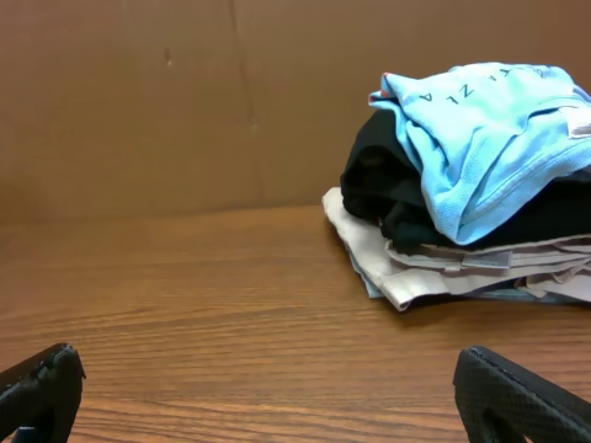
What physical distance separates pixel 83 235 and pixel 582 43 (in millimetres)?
759

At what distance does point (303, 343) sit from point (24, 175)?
576 millimetres

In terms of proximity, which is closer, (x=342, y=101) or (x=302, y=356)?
(x=302, y=356)

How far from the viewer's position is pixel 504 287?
0.38 metres

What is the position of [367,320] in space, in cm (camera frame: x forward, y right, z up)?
(38.4, 6.7, -9.4)

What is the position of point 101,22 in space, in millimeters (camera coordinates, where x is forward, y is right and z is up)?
(517, -262, 269)

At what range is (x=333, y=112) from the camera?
575 millimetres

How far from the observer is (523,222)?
1.088 feet

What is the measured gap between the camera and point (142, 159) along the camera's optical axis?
61.8cm

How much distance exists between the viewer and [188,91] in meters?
0.56

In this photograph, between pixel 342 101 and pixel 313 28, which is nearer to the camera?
pixel 313 28

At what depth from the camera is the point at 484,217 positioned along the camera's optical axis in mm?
311

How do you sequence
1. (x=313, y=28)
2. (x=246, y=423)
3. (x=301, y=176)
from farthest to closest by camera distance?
(x=301, y=176)
(x=313, y=28)
(x=246, y=423)

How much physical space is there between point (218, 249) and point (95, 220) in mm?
283

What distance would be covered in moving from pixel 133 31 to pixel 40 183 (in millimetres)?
317

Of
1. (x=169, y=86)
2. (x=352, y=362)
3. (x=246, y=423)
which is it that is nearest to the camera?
(x=246, y=423)

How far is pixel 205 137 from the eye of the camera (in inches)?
23.51

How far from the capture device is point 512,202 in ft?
1.00

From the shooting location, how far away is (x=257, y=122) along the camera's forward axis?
584 mm

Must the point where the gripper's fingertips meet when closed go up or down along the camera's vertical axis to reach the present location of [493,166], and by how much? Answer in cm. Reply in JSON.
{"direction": "up", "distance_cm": 7.6}

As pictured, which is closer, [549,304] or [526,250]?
[526,250]

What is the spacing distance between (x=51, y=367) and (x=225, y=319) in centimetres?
33.2

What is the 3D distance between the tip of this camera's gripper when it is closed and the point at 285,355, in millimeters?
271

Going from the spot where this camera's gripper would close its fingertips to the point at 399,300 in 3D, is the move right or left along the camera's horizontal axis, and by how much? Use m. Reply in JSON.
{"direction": "right", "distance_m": 0.098}

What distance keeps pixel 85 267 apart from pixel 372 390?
41.4cm

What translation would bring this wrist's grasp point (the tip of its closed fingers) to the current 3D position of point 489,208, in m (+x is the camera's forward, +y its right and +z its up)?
(0.213, 0.151, 0.044)

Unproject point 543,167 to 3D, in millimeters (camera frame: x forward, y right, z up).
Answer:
(296, 176, 38)
